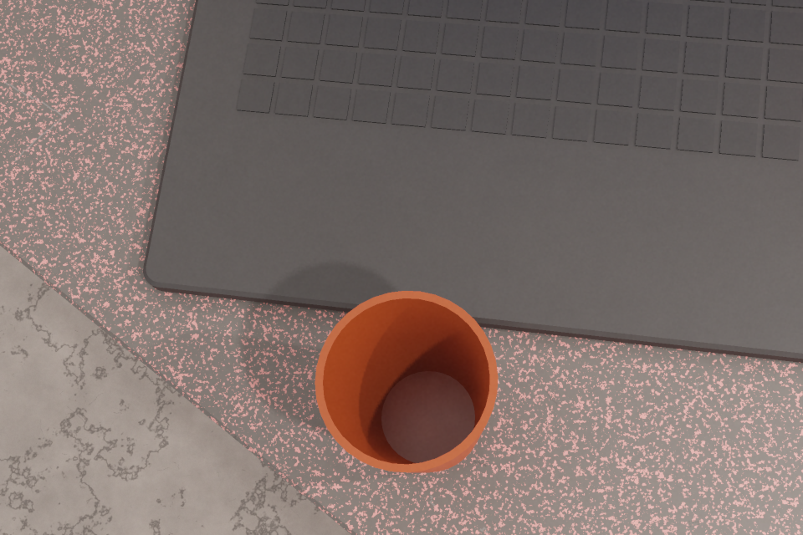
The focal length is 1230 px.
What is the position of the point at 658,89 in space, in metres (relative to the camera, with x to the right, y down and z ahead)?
(0.120, -0.083, 0.574)

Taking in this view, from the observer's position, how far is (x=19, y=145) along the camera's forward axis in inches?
24.26

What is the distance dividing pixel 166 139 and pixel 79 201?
0.053 meters

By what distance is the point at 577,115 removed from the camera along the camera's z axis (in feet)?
1.886

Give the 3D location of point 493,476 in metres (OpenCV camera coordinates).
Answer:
(0.041, 0.093, 0.548)

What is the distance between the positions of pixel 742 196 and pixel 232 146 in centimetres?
23.8

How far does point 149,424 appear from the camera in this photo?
1.308 meters

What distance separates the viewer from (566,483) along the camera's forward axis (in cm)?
54.4

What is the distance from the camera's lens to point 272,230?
1.894ft

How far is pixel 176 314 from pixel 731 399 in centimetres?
25.8

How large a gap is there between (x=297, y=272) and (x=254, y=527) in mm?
752

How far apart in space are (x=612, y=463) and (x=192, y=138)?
24.9 cm

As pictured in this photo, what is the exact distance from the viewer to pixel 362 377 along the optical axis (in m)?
0.516

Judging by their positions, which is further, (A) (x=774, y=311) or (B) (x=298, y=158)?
(B) (x=298, y=158)

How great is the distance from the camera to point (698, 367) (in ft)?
1.808

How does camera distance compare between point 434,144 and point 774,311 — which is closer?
point 774,311

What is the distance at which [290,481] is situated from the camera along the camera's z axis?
0.558 m

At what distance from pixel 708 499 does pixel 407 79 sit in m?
0.237

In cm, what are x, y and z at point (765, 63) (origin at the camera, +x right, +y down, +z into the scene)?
(16.9, -9.5, 57.3)

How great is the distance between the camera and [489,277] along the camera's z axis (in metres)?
0.560
